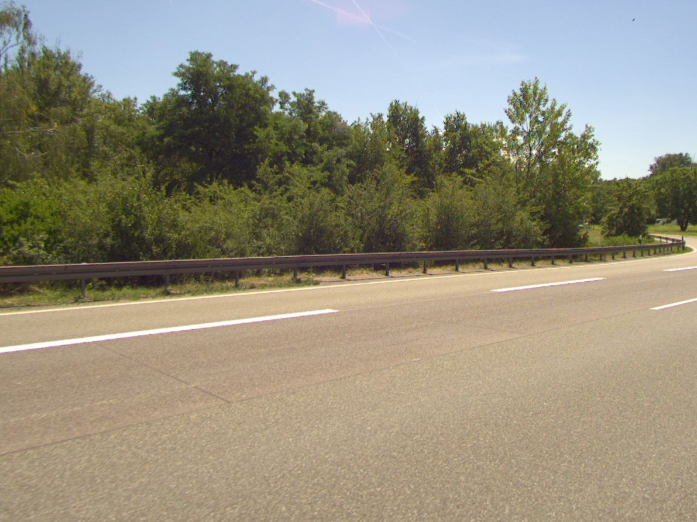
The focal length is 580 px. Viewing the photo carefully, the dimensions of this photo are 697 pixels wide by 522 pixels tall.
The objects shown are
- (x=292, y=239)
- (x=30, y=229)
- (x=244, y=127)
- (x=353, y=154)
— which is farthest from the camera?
(x=353, y=154)

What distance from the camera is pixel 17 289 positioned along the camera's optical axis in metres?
13.1

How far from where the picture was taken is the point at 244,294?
43.4 feet

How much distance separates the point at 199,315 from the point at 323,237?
10154 mm

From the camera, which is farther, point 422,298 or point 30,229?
point 30,229

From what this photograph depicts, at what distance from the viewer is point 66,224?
13.9m

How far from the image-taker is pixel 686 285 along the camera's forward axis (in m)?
15.5

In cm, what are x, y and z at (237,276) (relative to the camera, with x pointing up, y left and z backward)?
(-42, 321, -1682)

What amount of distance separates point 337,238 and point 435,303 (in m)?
8.04

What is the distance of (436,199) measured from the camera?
81.1 feet

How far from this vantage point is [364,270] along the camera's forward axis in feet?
63.2

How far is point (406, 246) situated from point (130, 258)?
1133 centimetres

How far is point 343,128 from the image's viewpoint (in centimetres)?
4204

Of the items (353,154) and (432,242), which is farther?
(353,154)

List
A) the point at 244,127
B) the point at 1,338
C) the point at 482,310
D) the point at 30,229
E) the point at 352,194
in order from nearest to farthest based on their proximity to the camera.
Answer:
the point at 1,338
the point at 482,310
the point at 30,229
the point at 352,194
the point at 244,127

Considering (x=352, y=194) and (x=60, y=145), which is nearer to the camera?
(x=352, y=194)

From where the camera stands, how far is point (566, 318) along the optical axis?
979cm

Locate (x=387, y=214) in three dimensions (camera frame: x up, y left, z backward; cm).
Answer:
(172, -149, -2204)

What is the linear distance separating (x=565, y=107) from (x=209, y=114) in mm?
21224

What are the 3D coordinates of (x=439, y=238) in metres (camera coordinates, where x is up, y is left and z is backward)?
(0.92, -3.93, -25.30)

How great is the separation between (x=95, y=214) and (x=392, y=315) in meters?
8.42

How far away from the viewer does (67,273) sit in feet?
39.1

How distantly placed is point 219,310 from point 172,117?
28.5m
